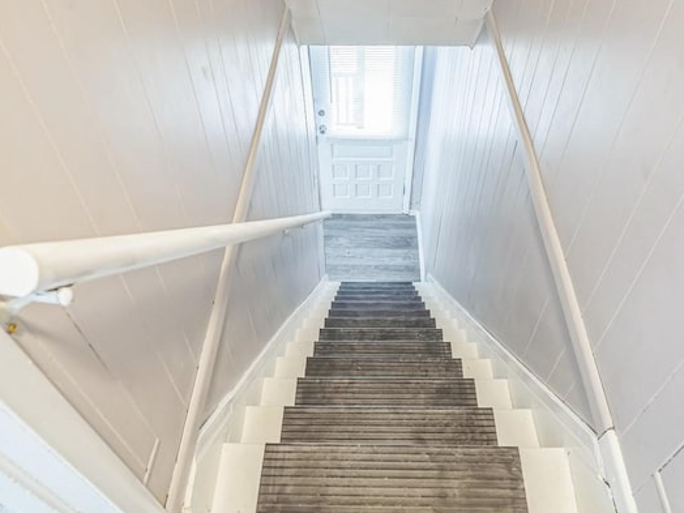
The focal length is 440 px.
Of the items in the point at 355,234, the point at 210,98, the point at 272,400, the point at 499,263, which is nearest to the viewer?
the point at 210,98

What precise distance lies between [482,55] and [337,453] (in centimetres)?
230

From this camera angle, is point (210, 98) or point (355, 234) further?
point (355, 234)

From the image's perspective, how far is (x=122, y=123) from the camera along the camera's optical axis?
0.83 m

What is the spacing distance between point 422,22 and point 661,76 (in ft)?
6.94

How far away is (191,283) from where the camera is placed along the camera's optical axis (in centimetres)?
111

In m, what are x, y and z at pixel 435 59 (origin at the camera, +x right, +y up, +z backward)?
(0.92, 1.93, -4.26)

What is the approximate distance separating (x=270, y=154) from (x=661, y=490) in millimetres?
1977

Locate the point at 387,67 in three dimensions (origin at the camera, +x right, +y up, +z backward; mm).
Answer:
(476, 1963, -4562)

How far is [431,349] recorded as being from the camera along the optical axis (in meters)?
2.25

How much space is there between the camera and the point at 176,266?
1.03m

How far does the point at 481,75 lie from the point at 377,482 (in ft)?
7.32

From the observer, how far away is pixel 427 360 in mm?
2056

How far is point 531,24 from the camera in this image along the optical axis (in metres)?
1.61

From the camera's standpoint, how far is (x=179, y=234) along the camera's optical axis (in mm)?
738

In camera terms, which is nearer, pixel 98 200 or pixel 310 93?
pixel 98 200

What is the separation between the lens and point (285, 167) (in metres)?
2.61

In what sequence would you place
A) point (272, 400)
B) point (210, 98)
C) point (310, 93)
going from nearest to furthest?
point (210, 98), point (272, 400), point (310, 93)

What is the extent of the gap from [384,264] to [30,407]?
5.27 m

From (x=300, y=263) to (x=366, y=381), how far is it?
158 centimetres

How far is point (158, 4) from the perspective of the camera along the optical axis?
989 millimetres

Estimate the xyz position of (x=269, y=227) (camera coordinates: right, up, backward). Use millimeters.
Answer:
(-225, 90, -1398)

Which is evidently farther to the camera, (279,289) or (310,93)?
(310,93)
